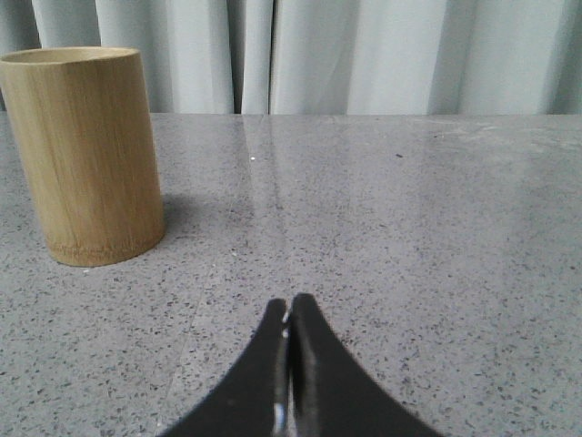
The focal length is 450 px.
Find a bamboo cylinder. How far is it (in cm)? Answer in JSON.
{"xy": [85, 153], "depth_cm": 25.8}
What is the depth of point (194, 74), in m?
0.657
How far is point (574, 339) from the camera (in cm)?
23.2
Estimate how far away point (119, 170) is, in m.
0.273
